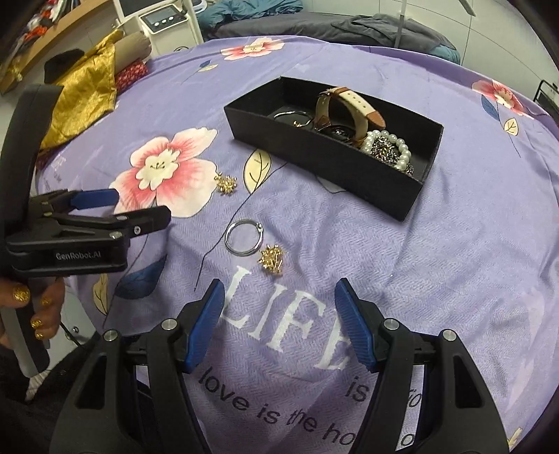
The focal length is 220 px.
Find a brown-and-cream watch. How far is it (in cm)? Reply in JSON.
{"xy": [356, 103], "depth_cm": 14.2}
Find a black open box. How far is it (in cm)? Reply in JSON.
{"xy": [314, 153], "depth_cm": 16.1}
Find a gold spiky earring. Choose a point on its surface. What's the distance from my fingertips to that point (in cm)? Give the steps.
Where the fingertips would meet: pixel (280, 284), depth ≈ 12.9 cm
Gold spiky earring: pixel (271, 259), depth ≈ 14.1 cm
Ahead = object depth − fingertip depth = 14.1 − 12.9 = 1.2 cm
Right of the fingertips ≈ -0.6 cm
Down from the fingertips ≈ -1.4 cm
Total distance = √(ahead² + right² + down²) = √(1.2² + (-0.6)² + (-1.4)²) = 1.9 cm
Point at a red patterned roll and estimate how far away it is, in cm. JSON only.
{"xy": [130, 75], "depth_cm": 41.1}
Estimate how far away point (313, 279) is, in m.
0.128
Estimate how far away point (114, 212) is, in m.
0.185
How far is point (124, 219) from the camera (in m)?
0.104
